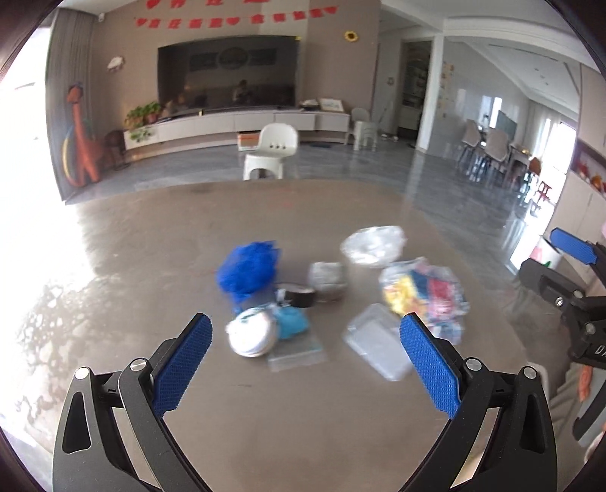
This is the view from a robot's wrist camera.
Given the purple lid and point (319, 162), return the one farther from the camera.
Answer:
I can't tell, because I don't see any purple lid.
At which pixel can you see a black tape roll, and how far away, in centimetres?
Answer:
(297, 295), 26.1 cm
Do you have the white plastic chair in sight? Yes or no?
Answer:
Yes
How much distance separates the camera from point (281, 92)? Give it in centimetres.
Answer:
Roughly 219.8 cm.
